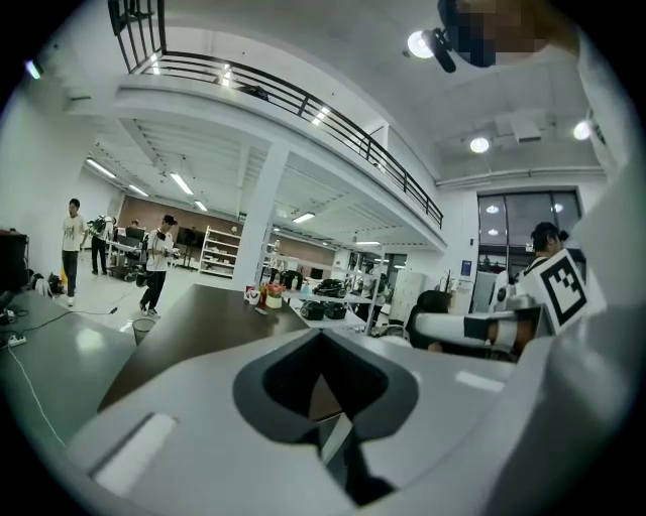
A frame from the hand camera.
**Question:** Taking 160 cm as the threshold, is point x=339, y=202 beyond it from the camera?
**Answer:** yep

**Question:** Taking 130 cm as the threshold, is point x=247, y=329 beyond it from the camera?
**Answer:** nope

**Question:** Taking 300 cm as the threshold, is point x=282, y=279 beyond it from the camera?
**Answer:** nope

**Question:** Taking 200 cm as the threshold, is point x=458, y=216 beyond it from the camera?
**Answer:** yep

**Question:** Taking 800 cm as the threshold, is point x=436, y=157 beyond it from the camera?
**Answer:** nope

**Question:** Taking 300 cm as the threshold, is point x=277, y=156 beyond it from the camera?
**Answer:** nope

